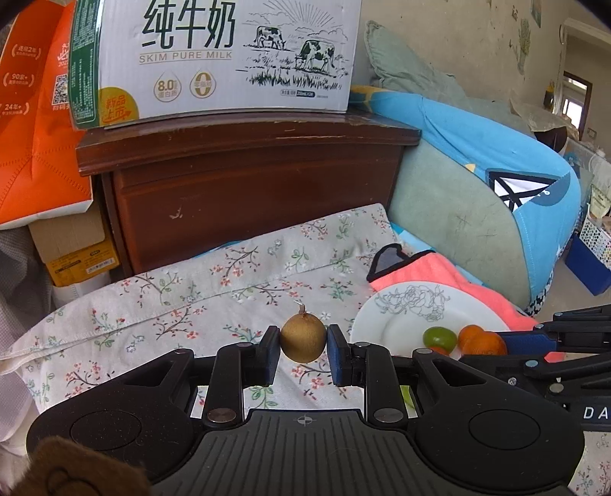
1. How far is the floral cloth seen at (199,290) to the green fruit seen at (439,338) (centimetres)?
24.9
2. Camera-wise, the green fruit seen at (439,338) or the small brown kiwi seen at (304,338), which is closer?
small brown kiwi
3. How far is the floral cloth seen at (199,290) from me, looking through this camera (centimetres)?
29.0
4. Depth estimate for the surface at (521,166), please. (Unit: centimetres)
30.0
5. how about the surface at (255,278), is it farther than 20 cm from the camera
yes
